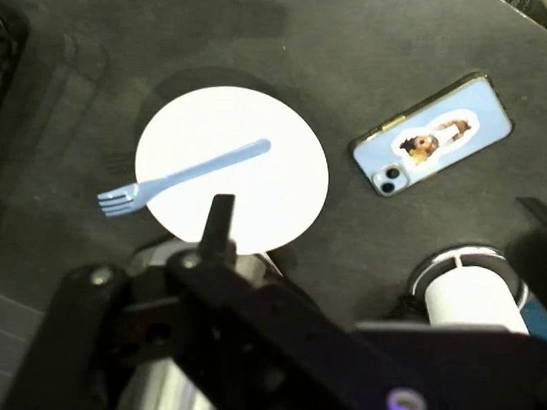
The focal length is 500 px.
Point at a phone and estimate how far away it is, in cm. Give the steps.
Pixel: (456, 123)
Edge pixels: (362, 171), (498, 100)
Size in pixels = √((498 − 362)² + (171 − 100)²) = 153 px
Physical size ≈ 15.4 cm
Depth = focal length × physical size ÷ size in pixels = 500 × 15.4 ÷ 153 = 50.3 cm
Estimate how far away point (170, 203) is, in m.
0.491
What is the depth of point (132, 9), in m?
0.504
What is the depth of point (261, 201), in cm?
50.3
